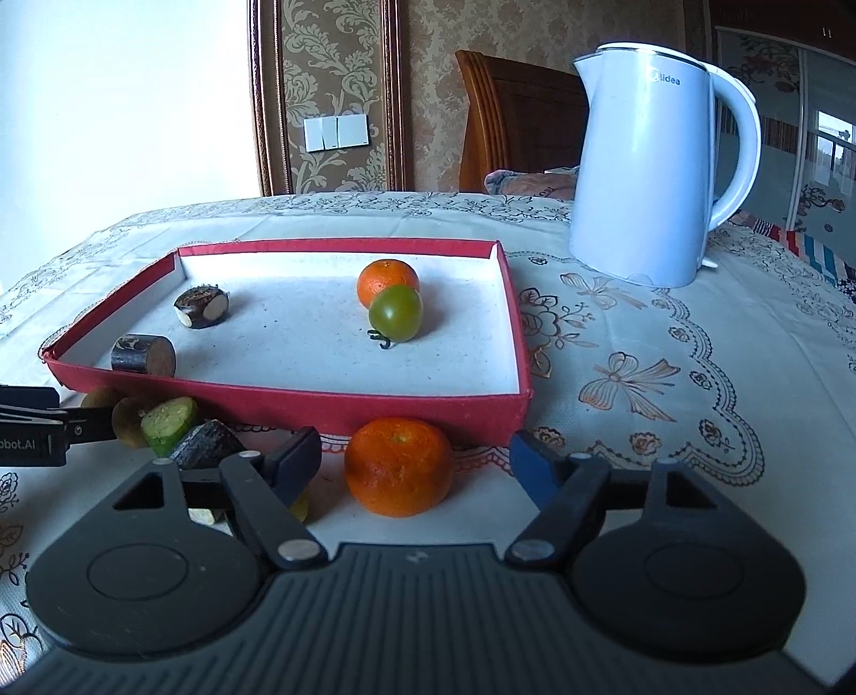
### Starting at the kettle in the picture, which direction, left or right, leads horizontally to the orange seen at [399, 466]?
Left.

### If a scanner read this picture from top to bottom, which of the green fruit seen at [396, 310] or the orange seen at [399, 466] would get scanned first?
The green fruit.

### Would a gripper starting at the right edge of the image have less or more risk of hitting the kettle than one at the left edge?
More.

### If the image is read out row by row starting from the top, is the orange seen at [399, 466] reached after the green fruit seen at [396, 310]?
Yes.

